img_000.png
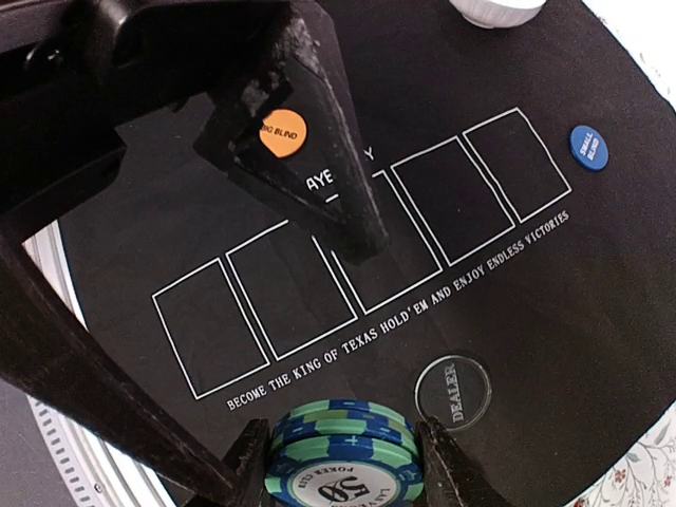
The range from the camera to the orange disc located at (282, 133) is 30.2 centimeters.
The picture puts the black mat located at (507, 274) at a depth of 27.3 centimeters.
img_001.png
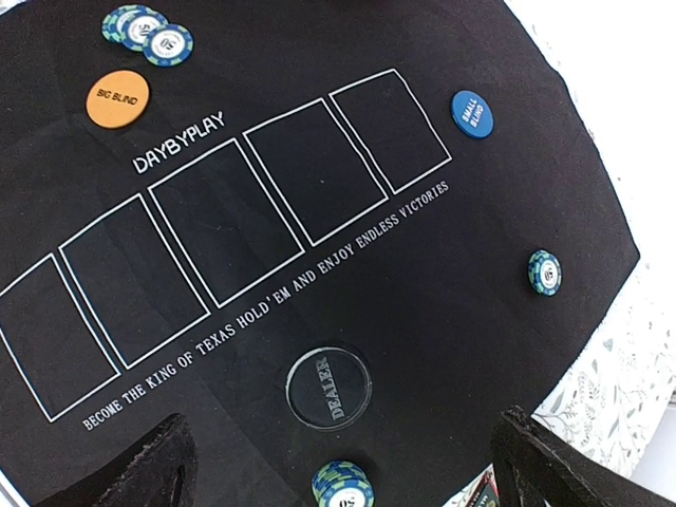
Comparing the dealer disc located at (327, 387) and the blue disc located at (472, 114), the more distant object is the blue disc.
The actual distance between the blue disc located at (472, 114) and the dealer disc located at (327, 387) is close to 26.8 centimeters.
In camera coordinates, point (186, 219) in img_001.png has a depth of 22.4 centimeters.
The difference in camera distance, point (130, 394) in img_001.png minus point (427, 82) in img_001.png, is -9.9 centimeters.
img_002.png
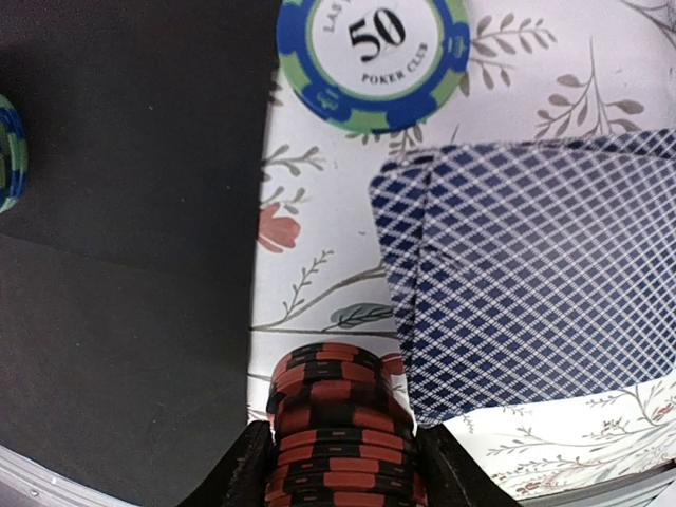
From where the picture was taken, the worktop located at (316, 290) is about 9.5 centimeters away.
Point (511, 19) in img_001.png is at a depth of 35.9 centimeters.
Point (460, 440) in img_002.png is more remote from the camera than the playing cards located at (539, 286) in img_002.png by 6.3 centimeters.
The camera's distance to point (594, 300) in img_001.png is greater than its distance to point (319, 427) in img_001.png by 11.1 centimeters.
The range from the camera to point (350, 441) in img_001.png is 24.1 centimeters.
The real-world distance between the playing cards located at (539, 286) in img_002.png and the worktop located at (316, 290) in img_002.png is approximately 5.6 centimeters.
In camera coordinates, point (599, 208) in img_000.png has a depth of 28.1 centimeters.
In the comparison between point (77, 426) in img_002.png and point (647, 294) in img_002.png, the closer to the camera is point (647, 294) in img_002.png.
